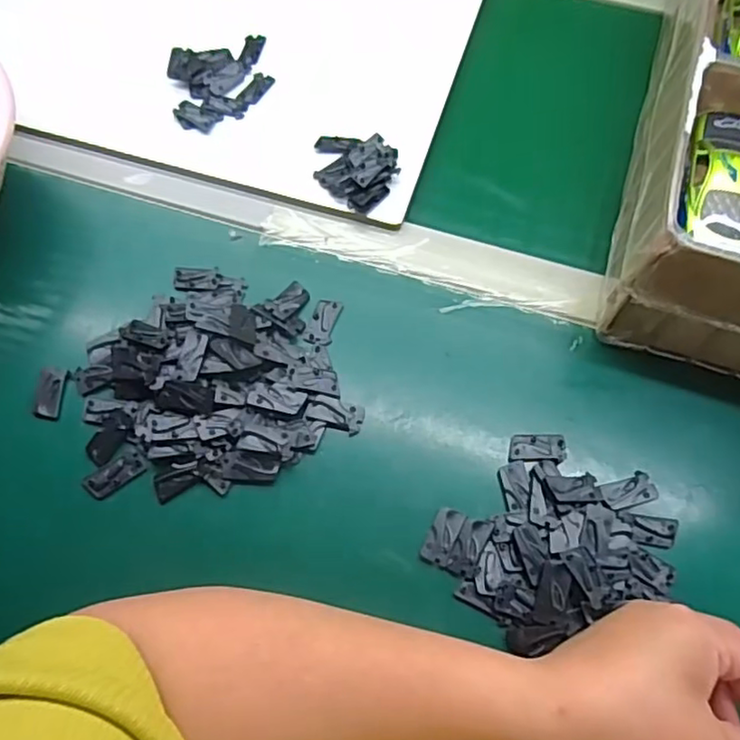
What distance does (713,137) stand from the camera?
39.2cm

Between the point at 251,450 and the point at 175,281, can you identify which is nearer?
the point at 251,450

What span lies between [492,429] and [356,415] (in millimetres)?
86

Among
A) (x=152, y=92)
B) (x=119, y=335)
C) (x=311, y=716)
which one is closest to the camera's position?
(x=311, y=716)

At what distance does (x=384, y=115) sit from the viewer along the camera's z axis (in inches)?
19.24

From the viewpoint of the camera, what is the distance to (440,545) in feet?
1.203

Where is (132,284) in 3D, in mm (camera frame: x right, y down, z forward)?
(-164, -59, 439)

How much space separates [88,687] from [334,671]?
10.1 cm

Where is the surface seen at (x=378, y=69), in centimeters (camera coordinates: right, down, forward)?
(0.7, -24.4, 51.4)

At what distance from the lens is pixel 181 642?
0.903ft

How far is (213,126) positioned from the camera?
0.484 meters

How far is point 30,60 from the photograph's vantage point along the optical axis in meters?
0.488

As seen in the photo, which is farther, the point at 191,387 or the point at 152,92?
the point at 152,92

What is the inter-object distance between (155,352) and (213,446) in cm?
7.1

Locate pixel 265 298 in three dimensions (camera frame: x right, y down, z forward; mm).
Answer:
(-70, -47, 423)

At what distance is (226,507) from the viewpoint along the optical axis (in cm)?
37.4

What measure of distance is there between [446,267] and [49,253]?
0.281 m

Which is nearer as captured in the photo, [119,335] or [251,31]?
[119,335]

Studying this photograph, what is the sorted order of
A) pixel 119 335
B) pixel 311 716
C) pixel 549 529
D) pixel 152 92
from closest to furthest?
pixel 311 716 < pixel 549 529 < pixel 119 335 < pixel 152 92

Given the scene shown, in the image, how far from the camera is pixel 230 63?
0.504 m

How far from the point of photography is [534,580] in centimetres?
35.6

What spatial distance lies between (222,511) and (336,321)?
0.471 feet

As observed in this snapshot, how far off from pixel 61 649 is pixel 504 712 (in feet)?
0.604
